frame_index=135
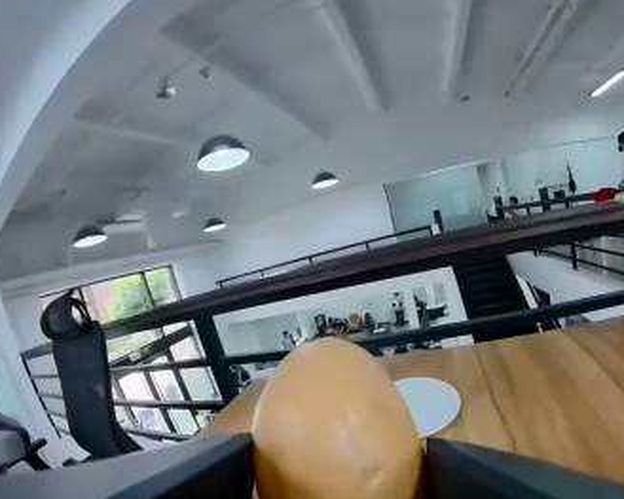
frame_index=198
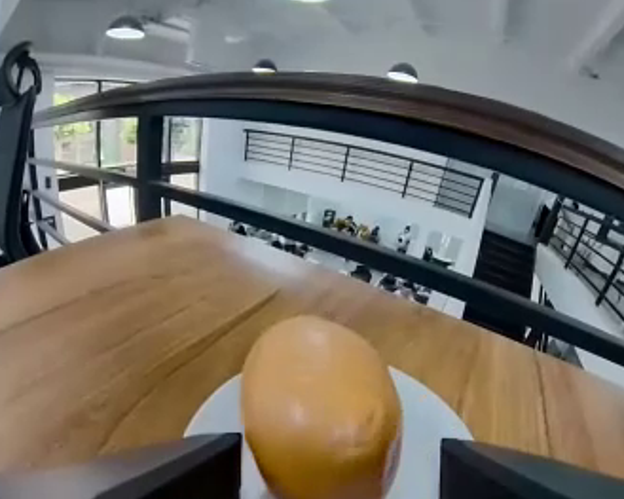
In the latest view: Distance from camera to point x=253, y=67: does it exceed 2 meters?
Yes.
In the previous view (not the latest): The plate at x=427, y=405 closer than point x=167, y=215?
Yes.
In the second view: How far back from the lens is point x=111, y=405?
Roughly 0.13 meters.
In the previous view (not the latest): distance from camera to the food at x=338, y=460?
Roughly 0.07 meters.
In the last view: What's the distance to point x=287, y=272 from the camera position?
Roughly 0.32 meters.
